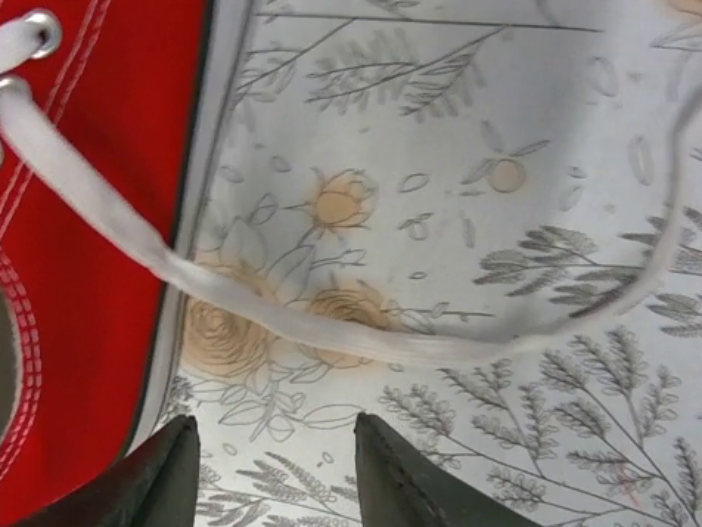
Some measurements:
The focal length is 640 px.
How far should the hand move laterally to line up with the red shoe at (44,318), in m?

Left: 0.058 m

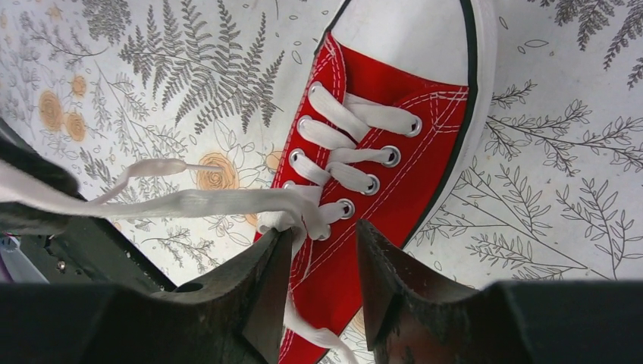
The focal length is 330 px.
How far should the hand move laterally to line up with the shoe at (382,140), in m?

Right: 0.026 m

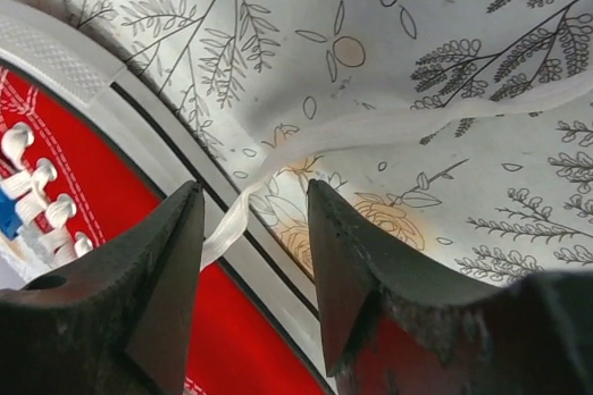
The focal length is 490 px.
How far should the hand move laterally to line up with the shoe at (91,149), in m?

Left: 0.060 m

